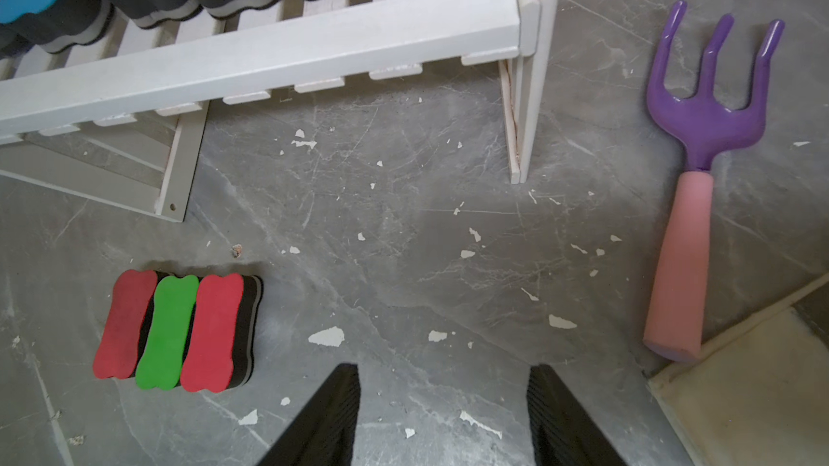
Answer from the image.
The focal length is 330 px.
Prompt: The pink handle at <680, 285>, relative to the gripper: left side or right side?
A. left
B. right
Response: B.

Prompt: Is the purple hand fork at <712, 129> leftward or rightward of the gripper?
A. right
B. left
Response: A.

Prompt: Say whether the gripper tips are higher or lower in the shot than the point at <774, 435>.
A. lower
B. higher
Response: B.

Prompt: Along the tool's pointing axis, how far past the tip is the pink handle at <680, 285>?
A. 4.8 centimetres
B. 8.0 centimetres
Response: B.

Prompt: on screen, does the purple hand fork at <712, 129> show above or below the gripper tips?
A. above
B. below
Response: A.

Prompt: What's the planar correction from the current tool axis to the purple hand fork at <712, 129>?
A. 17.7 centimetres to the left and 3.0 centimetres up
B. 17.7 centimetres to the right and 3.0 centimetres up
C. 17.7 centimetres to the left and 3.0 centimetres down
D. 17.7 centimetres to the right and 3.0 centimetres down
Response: B.

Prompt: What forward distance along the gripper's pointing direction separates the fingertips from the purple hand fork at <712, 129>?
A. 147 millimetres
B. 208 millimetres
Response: A.

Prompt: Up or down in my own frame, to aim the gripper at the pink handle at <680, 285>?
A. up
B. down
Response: B.

